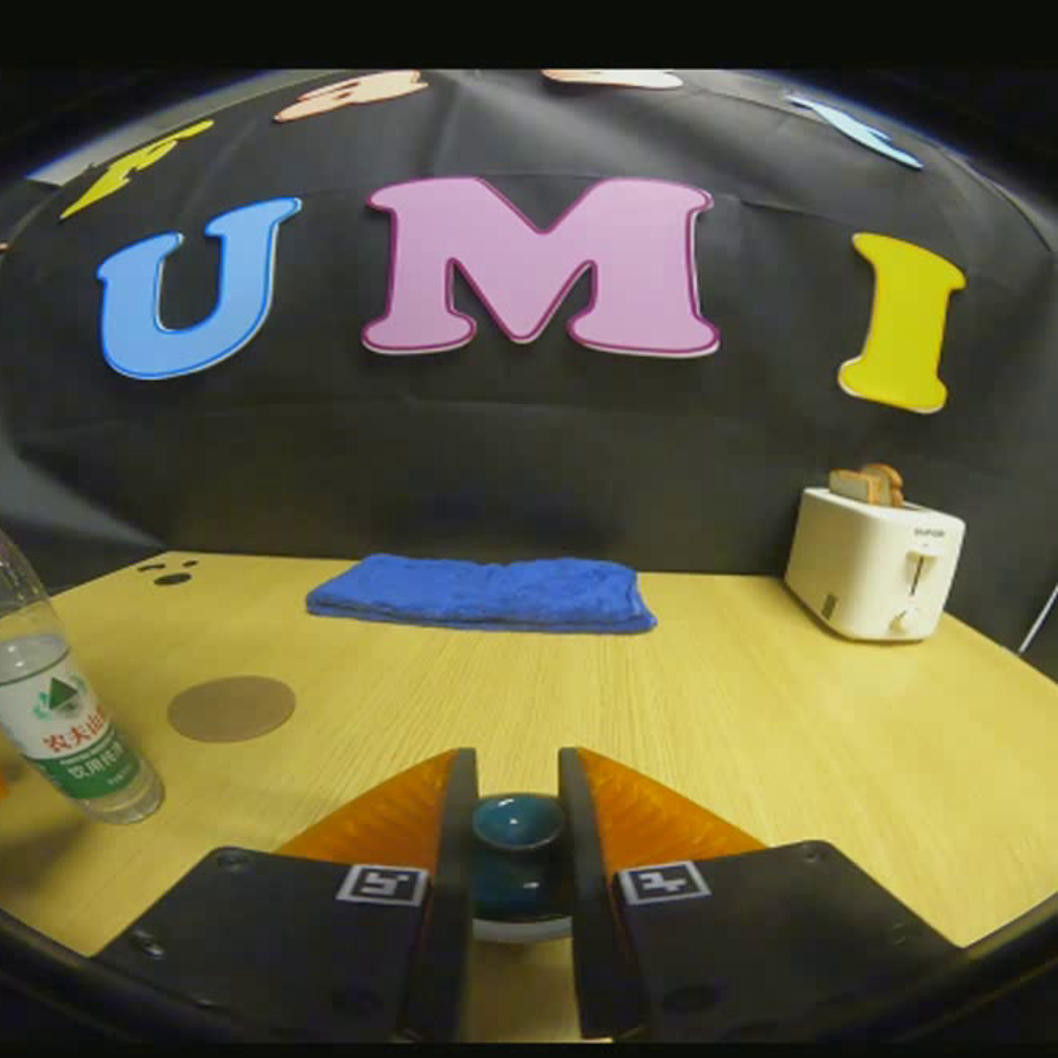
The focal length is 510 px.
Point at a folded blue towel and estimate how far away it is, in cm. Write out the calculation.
Location: (479, 594)
Edge pixels: (311, 592), (642, 597)
Span in pixels = √((642 - 311)² + (597 - 592)²) = 331 px
Physical span ≈ 37.9 cm
Distance = focal length × physical span / span in pixels = 510 × 37.9 / 331 = 58.4 cm
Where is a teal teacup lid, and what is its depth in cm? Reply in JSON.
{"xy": [516, 883], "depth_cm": 9.5}
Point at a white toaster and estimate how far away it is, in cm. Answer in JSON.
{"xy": [874, 565], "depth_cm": 43.3}
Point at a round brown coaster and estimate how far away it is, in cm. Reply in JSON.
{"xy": [231, 708], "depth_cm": 34.9}
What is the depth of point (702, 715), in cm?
35.2
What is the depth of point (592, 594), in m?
0.568
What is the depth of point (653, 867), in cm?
7.2
